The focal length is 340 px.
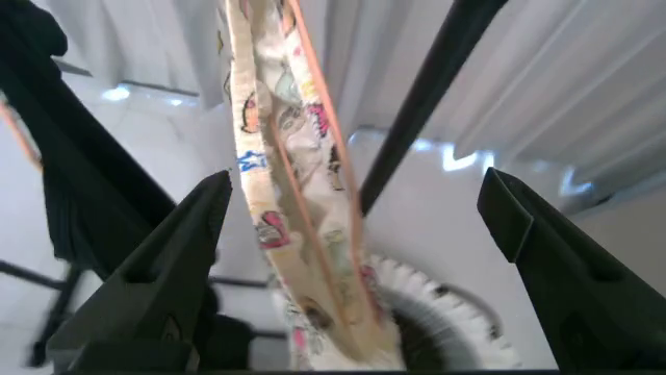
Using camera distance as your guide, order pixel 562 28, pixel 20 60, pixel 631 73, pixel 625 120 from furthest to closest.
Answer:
1. pixel 625 120
2. pixel 631 73
3. pixel 562 28
4. pixel 20 60

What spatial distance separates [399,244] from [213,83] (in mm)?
923

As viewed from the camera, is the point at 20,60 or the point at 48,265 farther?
the point at 48,265

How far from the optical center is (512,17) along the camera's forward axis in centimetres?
89.2

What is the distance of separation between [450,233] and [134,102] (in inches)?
52.67

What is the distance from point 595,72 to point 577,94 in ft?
0.27

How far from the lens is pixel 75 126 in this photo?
0.969 ft

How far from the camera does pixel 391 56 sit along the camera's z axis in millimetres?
1059

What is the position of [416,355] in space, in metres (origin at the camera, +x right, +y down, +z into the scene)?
(0.252, 0.492, 0.970)

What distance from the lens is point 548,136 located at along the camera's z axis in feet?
4.35

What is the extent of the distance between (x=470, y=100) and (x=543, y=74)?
23.1cm

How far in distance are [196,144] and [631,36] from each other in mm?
1404

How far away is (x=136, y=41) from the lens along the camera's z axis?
1187 millimetres

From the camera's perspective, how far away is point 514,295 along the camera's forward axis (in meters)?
1.21

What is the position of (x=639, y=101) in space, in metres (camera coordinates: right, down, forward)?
(1.043, -0.284, 1.119)

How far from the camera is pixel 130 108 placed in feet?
4.33

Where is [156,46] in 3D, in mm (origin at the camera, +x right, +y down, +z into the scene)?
(-622, -501, 1201)

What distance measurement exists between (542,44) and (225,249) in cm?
113.7

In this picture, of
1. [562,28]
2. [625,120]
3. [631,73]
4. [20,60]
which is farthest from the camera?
[625,120]

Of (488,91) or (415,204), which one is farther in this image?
(415,204)

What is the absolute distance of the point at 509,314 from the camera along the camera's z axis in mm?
1183

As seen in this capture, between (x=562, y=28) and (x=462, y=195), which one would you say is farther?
(x=462, y=195)

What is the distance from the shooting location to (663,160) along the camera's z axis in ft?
3.84
